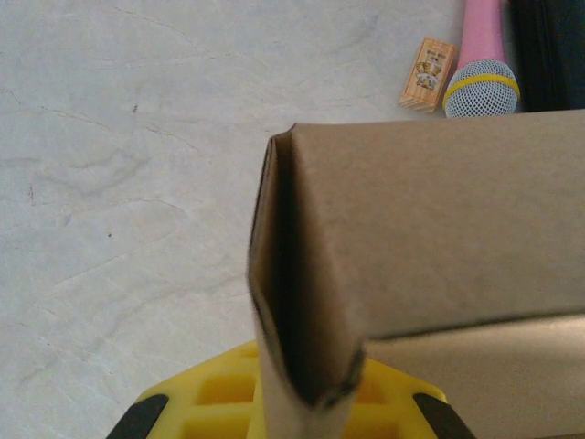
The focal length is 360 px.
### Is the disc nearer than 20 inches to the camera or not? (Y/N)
I can't spot any disc.

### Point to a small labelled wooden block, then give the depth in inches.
(427, 62), 11.7 inches

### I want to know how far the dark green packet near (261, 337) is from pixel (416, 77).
The camera can't see the dark green packet from here.

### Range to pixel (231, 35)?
12.9 inches

